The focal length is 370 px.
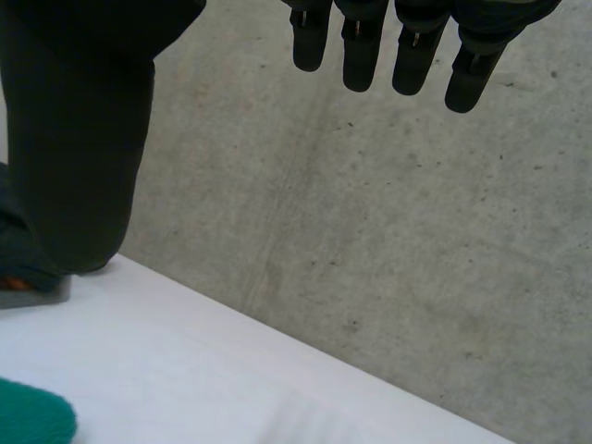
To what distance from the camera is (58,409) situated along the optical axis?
30.7cm

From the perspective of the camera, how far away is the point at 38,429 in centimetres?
28.9
